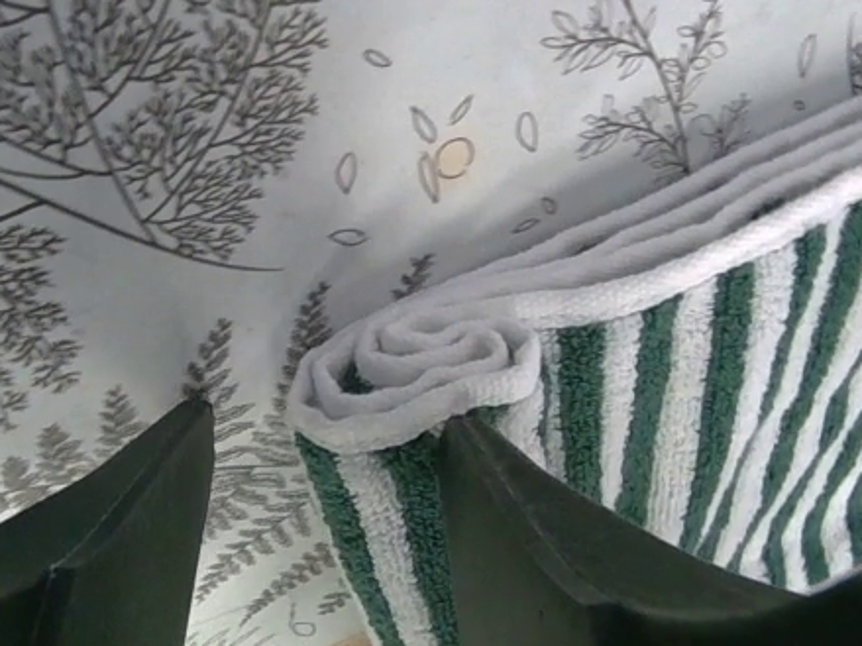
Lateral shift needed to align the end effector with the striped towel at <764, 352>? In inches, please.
3.7 inches to the right
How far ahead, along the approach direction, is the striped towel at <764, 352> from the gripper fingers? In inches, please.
1.1 inches
